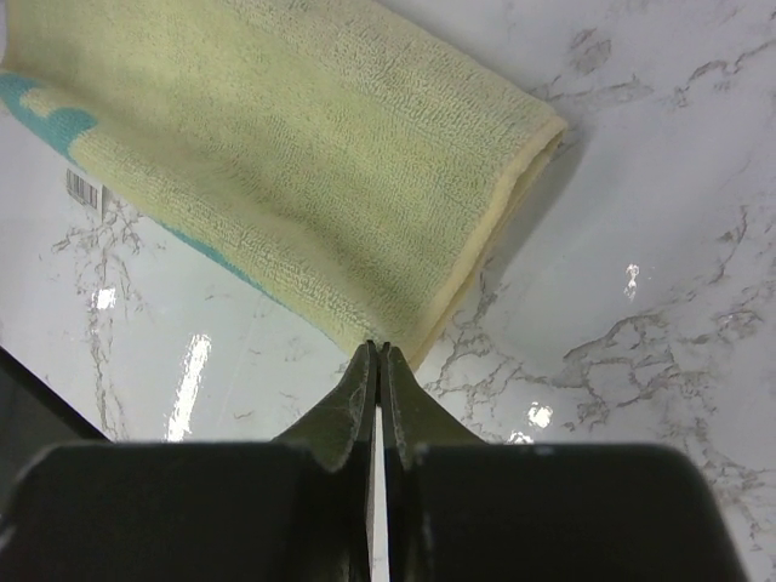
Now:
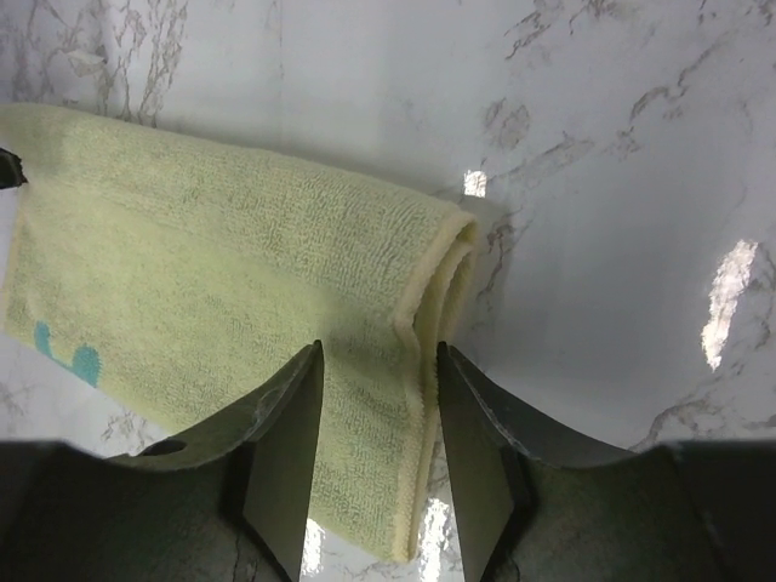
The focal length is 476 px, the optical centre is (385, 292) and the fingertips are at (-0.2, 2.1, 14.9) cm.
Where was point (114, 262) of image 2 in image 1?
[161, 56]
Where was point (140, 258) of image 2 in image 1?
[198, 59]
